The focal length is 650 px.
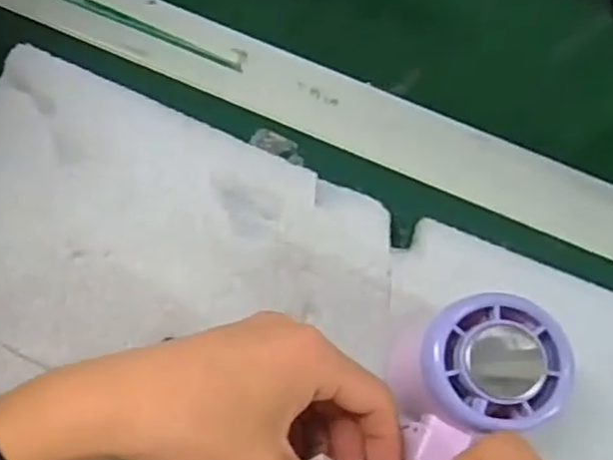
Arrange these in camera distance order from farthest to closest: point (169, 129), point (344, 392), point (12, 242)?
point (169, 129)
point (12, 242)
point (344, 392)

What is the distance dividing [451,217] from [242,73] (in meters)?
0.133

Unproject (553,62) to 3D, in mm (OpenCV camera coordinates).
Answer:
(154, -107, 507)

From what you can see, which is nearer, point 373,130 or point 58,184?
point 58,184

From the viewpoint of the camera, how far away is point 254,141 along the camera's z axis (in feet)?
1.172

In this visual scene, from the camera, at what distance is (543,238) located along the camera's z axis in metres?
0.372

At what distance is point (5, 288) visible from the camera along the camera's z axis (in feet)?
0.926

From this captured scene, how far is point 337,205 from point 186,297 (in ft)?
0.300

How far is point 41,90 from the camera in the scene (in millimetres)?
321

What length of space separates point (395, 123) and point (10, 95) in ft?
0.669

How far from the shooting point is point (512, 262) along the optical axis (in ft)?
1.163

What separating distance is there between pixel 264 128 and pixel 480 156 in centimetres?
11.9

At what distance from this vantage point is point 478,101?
1.876 ft

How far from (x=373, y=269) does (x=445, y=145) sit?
0.092 meters

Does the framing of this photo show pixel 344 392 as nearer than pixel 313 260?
Yes

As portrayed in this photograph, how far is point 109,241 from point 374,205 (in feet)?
0.440

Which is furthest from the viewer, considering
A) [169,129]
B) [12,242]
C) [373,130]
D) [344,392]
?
[373,130]

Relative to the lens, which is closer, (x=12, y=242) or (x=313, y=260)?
(x=12, y=242)

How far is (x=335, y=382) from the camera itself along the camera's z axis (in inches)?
9.85

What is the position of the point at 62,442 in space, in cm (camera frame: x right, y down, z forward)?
(-8.5, 7.5, 21.0)

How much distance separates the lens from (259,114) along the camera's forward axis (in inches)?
14.45

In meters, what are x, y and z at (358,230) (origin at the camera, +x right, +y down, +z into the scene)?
(0.022, 0.002, 0.342)

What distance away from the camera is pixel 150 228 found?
31.2 centimetres
